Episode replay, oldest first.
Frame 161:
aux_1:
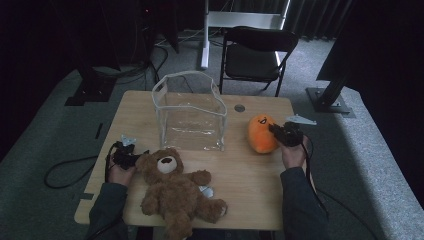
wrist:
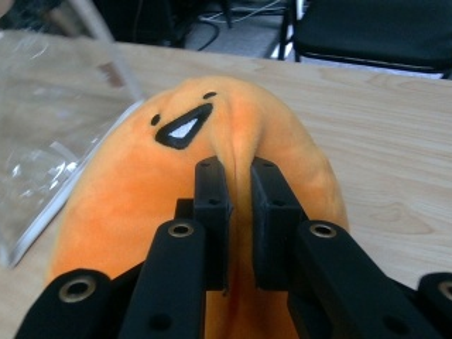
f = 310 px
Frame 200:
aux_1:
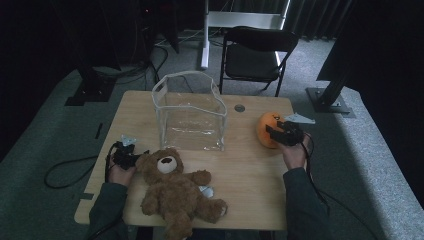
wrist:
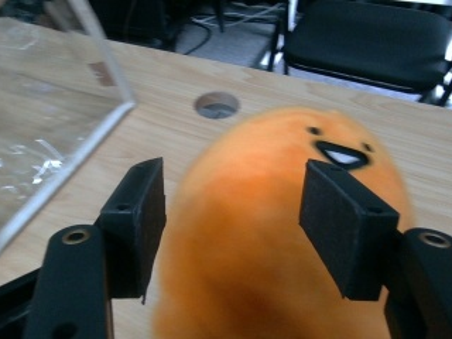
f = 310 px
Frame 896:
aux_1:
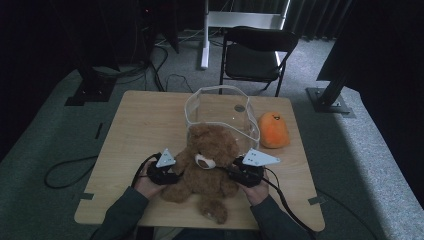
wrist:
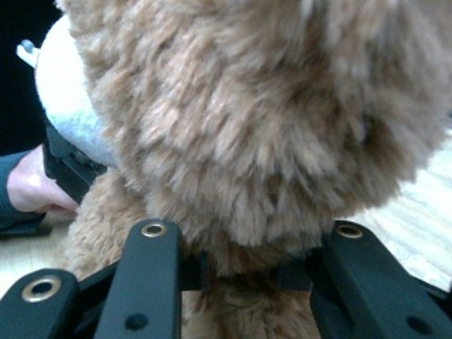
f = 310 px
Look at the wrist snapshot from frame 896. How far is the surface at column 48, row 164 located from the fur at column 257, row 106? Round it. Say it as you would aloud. twenty-two centimetres
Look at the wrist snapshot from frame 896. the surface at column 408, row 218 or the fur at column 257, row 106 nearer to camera the fur at column 257, row 106
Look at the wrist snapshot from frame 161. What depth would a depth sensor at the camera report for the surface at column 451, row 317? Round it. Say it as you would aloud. five centimetres
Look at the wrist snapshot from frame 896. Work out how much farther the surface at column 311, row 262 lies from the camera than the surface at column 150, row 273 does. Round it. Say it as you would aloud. two centimetres
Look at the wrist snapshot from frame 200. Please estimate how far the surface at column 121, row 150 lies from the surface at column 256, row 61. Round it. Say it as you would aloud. one hundred thirty-eight centimetres
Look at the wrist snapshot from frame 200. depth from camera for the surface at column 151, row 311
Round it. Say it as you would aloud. nineteen centimetres
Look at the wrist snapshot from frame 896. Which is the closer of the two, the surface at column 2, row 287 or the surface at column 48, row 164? the surface at column 48, row 164
